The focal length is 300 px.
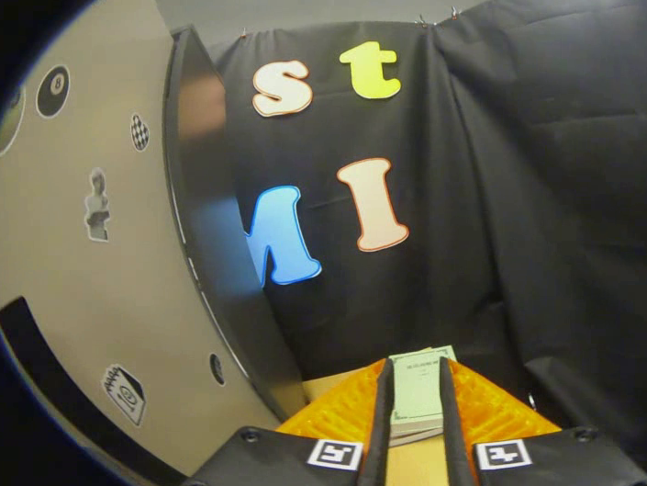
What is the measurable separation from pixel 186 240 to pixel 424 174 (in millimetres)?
733

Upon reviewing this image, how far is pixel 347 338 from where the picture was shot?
876 millimetres

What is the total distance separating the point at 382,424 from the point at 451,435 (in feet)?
0.08

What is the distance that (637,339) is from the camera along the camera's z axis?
0.39 meters

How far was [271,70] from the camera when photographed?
0.79 m

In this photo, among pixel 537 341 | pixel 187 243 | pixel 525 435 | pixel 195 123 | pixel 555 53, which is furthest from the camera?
pixel 537 341

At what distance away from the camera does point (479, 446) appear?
5.7 cm

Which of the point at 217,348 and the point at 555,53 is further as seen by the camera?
the point at 555,53

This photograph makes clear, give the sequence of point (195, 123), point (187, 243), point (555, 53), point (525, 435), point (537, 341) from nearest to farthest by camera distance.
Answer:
1. point (525, 435)
2. point (187, 243)
3. point (195, 123)
4. point (555, 53)
5. point (537, 341)

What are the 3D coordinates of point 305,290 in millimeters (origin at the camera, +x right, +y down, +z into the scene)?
(-58, 157, 858)

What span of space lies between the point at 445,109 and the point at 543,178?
407 mm

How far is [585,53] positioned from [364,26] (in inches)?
30.42

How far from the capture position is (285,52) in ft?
2.62

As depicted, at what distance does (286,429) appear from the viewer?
0.285 feet

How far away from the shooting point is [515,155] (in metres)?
0.68

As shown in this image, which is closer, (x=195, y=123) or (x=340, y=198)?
(x=195, y=123)

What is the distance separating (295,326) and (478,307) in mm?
575

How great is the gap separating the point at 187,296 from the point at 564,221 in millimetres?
845

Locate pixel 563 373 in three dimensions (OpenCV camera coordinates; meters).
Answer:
(0.690, 0.480, 0.591)

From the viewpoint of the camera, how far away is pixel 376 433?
80 millimetres

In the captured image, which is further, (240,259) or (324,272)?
(324,272)

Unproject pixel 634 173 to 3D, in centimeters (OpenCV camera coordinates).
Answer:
(69.7, -19.6, 36.9)

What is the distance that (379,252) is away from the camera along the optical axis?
85.9 cm
